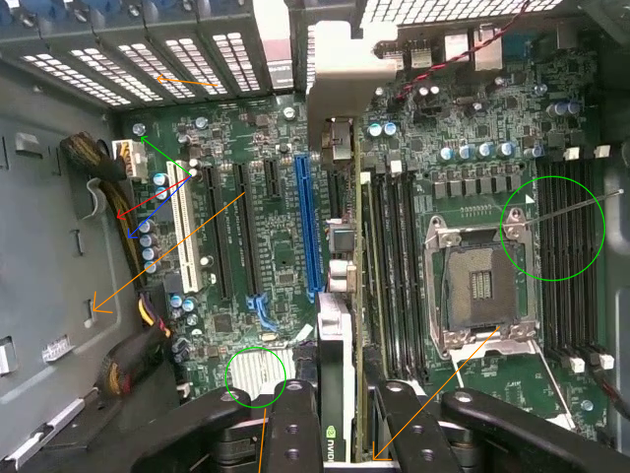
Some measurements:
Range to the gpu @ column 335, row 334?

about 13.1 cm

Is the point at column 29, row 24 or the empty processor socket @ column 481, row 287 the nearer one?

the point at column 29, row 24

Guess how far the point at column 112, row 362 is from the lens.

about 20.0 cm

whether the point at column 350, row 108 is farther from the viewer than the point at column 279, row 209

no

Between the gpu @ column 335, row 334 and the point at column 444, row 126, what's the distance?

about 18.7 cm

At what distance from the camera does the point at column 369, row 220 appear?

about 26.2 cm

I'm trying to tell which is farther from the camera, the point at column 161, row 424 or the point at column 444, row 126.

the point at column 444, row 126

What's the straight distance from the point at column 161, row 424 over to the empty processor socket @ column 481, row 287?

about 23.8 cm

